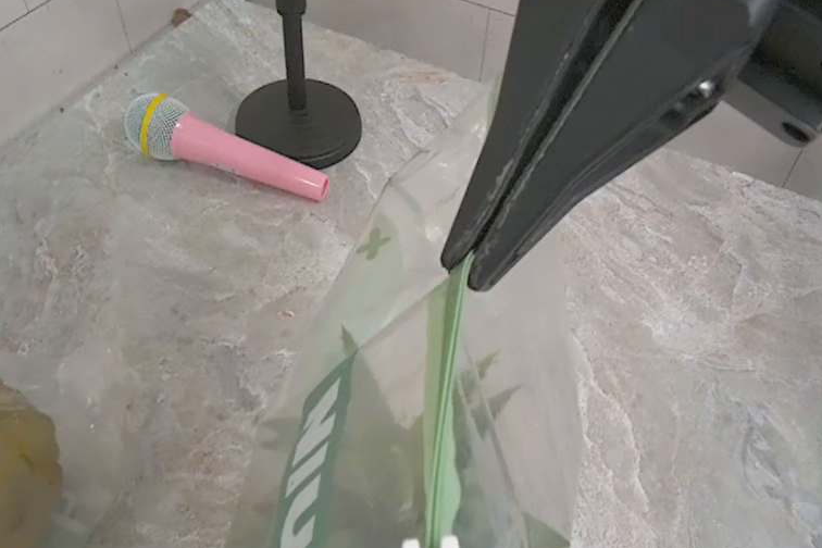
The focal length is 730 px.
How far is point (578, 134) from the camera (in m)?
0.15
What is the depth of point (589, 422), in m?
0.50
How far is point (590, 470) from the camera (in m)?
0.48
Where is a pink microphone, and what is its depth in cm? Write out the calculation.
Pixel: (167, 129)
Endpoints: (127, 110), (297, 195)
Size in the image = sqrt((297 - 127)^2 + (195 - 110)^2) = 190 px
Actual size ≈ 15.2 cm
Distance from the camera = focal length * actual size / size in the image = 730 * 15.2 / 190 = 58.4 cm
